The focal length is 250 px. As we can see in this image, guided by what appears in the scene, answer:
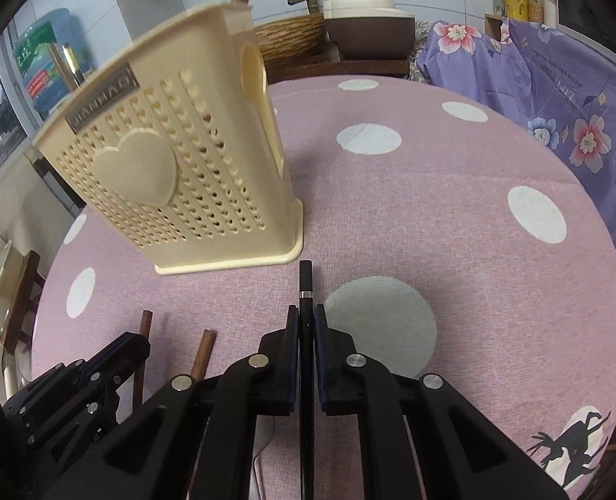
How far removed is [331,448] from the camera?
0.098m

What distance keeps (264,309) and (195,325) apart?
53mm

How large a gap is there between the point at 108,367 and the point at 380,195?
0.222 metres

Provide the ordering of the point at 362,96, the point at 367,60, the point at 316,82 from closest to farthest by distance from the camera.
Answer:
the point at 362,96 → the point at 316,82 → the point at 367,60

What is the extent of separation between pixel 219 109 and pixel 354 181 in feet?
0.482

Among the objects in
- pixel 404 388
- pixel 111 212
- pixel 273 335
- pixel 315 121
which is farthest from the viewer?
pixel 315 121

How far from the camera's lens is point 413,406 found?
0.063m

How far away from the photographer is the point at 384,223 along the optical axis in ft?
0.572

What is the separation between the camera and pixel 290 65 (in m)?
0.534

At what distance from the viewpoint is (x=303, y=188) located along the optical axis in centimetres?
21.3

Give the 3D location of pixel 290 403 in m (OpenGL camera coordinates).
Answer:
(-0.005, -0.046, -0.064)

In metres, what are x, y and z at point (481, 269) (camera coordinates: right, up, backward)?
(0.116, -0.013, -0.137)

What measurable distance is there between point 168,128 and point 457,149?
0.844ft

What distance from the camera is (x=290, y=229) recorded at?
0.161 m

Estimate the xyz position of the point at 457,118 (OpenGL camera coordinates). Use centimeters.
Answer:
(19.5, 17.1, -24.8)

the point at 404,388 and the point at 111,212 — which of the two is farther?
the point at 111,212

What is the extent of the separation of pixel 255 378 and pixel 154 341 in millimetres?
130

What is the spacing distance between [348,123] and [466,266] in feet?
0.707

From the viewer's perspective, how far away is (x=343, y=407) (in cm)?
6.5

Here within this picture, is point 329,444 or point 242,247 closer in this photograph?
point 329,444

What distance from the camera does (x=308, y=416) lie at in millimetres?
94

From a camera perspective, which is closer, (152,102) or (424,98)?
(152,102)

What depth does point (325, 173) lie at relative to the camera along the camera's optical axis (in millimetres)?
219
